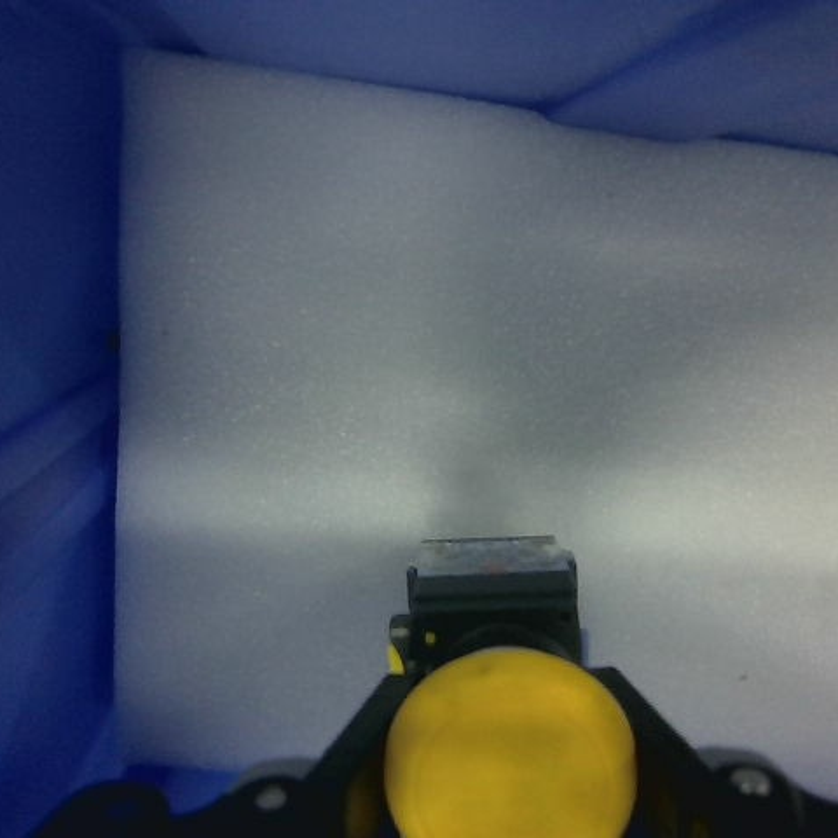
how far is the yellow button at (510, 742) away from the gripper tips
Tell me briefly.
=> The Euclidean distance from the gripper fingertips to the yellow button at (510, 742) is 46 millimeters.
